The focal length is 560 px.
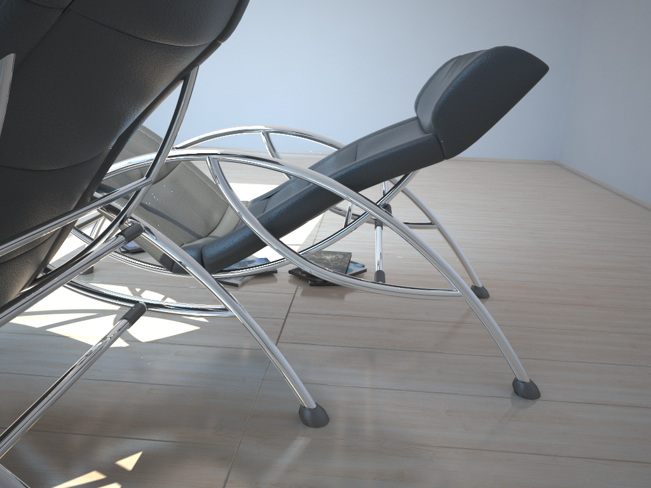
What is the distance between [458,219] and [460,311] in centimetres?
153

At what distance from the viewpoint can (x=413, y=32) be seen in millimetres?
5899

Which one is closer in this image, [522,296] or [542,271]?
[522,296]

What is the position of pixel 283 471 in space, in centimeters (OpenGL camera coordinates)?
(-10, -52, -129)

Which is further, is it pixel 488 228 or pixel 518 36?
pixel 518 36

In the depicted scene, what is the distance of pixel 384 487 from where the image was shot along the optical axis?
1245 mm

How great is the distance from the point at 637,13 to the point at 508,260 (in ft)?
9.58

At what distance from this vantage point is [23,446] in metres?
1.34

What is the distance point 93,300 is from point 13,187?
58.6 inches

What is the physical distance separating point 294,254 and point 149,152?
2.75 ft

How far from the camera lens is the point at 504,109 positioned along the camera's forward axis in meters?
1.43

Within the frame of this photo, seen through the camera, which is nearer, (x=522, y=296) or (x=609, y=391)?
(x=609, y=391)

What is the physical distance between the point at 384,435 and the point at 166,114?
5.65 m

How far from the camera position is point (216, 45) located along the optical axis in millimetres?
1159

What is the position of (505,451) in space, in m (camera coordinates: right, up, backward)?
(0.44, -0.51, -1.38)

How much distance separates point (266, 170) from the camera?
17.1 ft

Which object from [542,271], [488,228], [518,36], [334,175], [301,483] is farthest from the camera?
[518,36]

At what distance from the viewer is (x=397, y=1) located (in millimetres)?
5824

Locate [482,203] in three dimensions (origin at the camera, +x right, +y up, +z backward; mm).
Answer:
(1147, 294, -4110)

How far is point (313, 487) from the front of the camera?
124cm

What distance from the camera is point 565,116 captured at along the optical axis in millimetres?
5961

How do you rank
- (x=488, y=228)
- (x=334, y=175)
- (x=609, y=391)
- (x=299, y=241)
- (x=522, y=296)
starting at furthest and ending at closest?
(x=488, y=228) → (x=299, y=241) → (x=522, y=296) → (x=609, y=391) → (x=334, y=175)

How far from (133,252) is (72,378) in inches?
70.1
